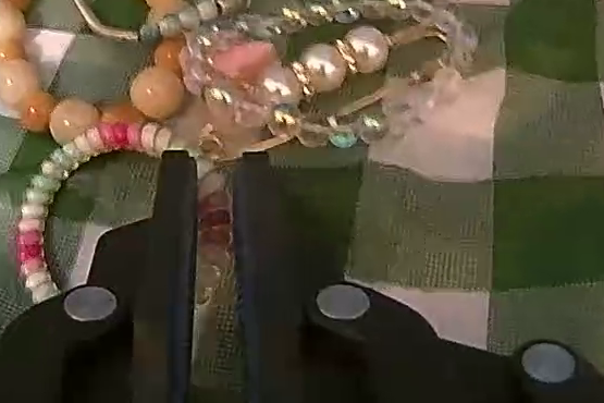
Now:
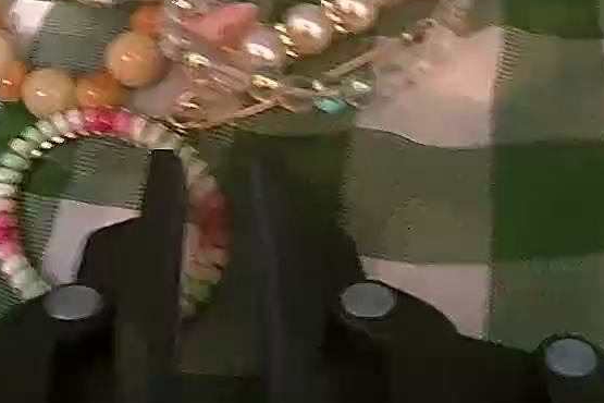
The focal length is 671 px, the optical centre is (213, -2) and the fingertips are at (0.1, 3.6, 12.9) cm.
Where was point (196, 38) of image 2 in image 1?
[216, 74]
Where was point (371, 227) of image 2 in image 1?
[379, 255]
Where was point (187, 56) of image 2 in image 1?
[209, 91]
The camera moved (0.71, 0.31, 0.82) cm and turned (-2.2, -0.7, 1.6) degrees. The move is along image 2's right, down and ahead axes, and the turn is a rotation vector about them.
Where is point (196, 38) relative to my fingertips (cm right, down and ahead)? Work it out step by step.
Match in image 1: (216, 74)
Lens distortion: small
Without the rotation = (216, 74) rotated by (2.2, 0.7, -1.6) degrees = (226, 48)
Disparity in x = 226 - 196 = 30 px
Pixels from centre = 226 - 213 = 13 px
Depth = (focal length × move right - pixels from centre × move ahead) / disparity = (671 × 0.71 - 13 × 0.82) / 30 = (476.41 - 10.66) / 30 = 465.75 / 30 = 15.5 cm
Right of the camera = (x - centre x) × depth / focal length = (196 - 213) × 15.5 / 671 = -0.4 cm
Down from the camera = (y - centre y) × depth / focal length = (38 - (-2)) × 15.5 / 671 = 0.9 cm
From the fingertips = (right, down, depth) - fingertips = (-0.4, 0.9, 15.5) - (0.1, 3.6, 12.9) = (-0.5, -2.7, 2.6) cm
Between the fingers? no
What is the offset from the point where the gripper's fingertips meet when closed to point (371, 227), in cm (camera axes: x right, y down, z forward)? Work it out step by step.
Match in image 1: (379, 255)
Lens distortion: too large to triangulate
Depth by eye ≈ 12.3 cm
Right of the camera ≈ 3.1 cm
Down from the camera ≈ 4.5 cm
From the fingertips = (right, down, depth) - fingertips = (3.1, 4.5, 12.3) - (0.1, 3.6, 12.9) = (3.0, 0.9, -0.6) cm
Between the fingers? maybe
